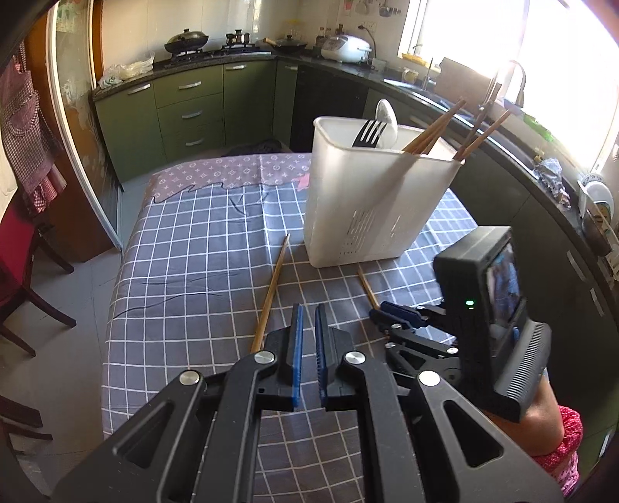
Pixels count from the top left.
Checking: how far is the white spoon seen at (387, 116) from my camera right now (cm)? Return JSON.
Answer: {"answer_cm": 19.5}
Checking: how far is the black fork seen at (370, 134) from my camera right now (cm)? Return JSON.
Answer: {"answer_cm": 20.8}
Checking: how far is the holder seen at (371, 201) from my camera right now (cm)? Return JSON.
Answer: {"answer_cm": 20.3}
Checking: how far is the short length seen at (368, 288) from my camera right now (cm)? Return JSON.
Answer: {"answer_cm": 27.0}
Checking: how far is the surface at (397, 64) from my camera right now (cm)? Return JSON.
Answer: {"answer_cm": 113.0}
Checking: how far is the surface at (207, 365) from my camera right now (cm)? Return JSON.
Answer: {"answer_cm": 19.7}
